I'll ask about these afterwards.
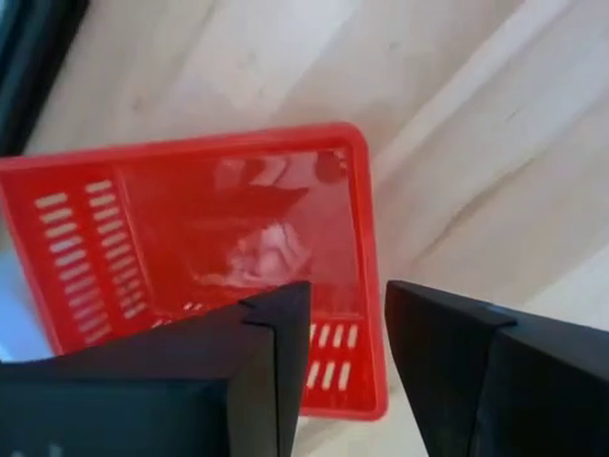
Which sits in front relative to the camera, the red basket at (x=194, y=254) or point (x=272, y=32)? Point (x=272, y=32).
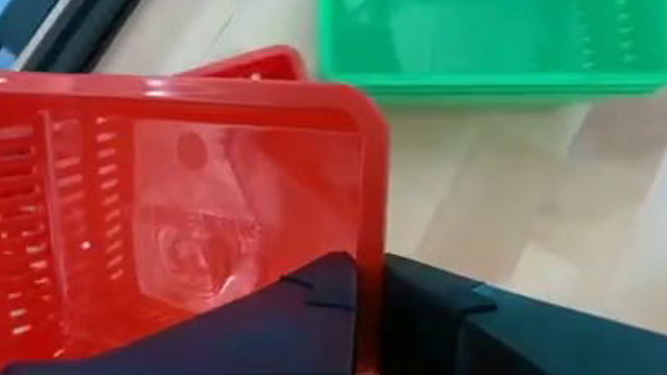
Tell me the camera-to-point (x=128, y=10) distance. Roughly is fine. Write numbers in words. Two hundred eighty-four millimetres.
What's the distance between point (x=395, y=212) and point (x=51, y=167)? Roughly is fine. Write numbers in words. One hundred seventy millimetres.
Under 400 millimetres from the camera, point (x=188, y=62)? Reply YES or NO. YES.
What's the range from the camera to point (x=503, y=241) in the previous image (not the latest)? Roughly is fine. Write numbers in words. One hundred seventy-eight millimetres.
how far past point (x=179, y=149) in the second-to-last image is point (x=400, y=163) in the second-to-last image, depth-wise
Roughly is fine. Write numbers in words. Thirty-six millimetres.
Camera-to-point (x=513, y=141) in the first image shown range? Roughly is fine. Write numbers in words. One hundred sixty-five millimetres.
